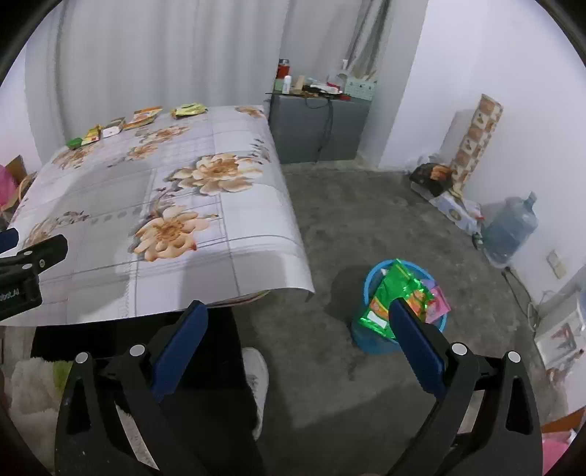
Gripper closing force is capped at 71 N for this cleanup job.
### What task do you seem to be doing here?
Possibly putting wrappers in a bin

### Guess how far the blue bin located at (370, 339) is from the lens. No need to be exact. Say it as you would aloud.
five hundred thirty-seven millimetres

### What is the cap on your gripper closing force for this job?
The gripper closing force is capped at 71 N.

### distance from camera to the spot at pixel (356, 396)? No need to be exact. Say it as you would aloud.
four hundred ninety-five millimetres

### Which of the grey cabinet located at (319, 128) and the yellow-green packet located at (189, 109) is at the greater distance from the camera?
the grey cabinet

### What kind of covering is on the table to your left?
It is a white tablecloth with a brown and tan floral pattern.

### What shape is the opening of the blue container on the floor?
Round

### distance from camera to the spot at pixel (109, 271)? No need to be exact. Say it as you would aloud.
one hundred thirty-seven millimetres

